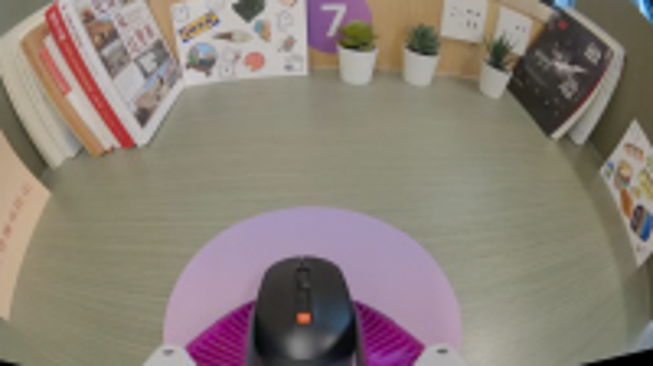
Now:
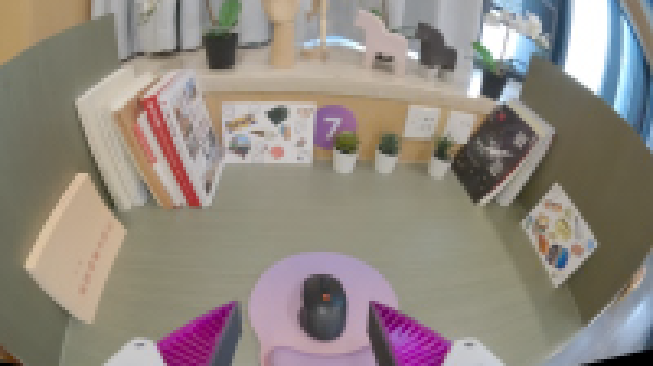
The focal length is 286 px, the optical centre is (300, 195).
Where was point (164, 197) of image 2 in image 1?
[90, 140]
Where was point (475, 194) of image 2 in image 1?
[545, 123]
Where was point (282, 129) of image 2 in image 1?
[258, 26]
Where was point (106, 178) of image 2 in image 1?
[28, 128]
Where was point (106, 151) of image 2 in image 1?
[23, 94]
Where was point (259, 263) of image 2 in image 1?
[198, 231]
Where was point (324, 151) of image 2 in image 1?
[326, 56]
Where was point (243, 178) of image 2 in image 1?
[207, 102]
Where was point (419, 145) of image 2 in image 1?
[464, 49]
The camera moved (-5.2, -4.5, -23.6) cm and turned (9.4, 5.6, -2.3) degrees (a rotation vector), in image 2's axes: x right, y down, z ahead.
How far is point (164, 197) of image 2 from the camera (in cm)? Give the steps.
Match in image 1: (90, 140)
Lens distortion: too large to triangulate
Depth by eye ≈ 53.6 cm
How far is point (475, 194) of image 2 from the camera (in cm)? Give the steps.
Match in image 1: (545, 123)
Lens distortion: too large to triangulate
Depth by eye ≈ 62.7 cm
